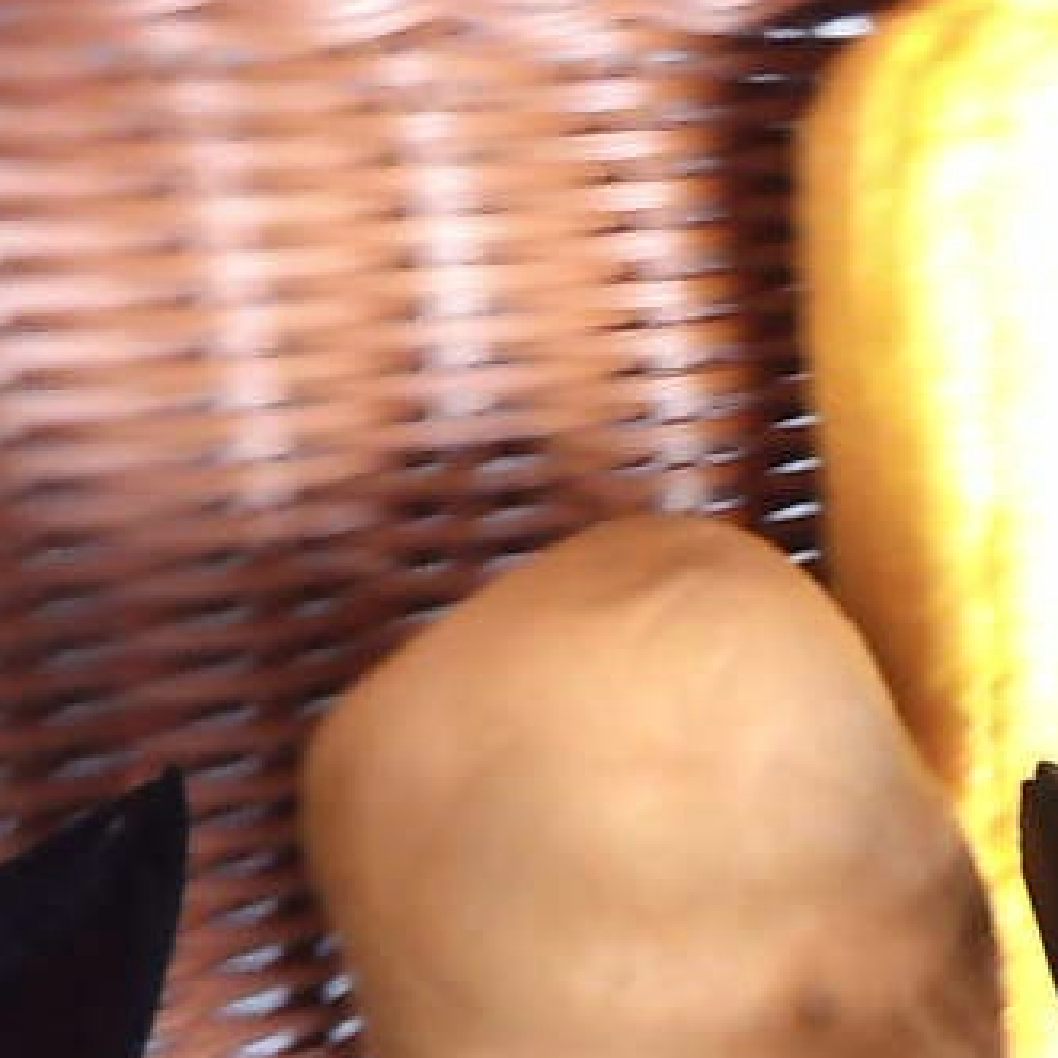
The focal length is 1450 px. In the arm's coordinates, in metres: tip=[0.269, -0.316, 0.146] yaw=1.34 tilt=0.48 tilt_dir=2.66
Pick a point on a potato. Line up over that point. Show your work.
Potato: at (650, 909)
Where the gripper would land: (608, 817)
Gap right in the picture ≈ 0.001 m
Gap up in the picture ≈ -0.006 m
Picture right, in the arm's axes = (cos(yaw), sin(yaw)) = (cos(1.34), sin(1.34)) = (0.229, 0.973)
Picture up, in the arm's axes = (-sin(yaw), cos(yaw)) = (-0.973, 0.229)
Move = gap right * picture right + gap up * picture up = 0.001 * (0.229, 0.973) + (-0.006) * (-0.973, 0.229) = (0.006, 0.000) m
Goal = tip + move = (0.269, -0.316) + (0.006, 0.000) = (0.275, -0.316) m
Length of the move = sqrt(0.006^2 + 0.000^2) = 0.006 m
Lined up to begin with (within 0.02 m)? 0.006 < 0.02, so yes
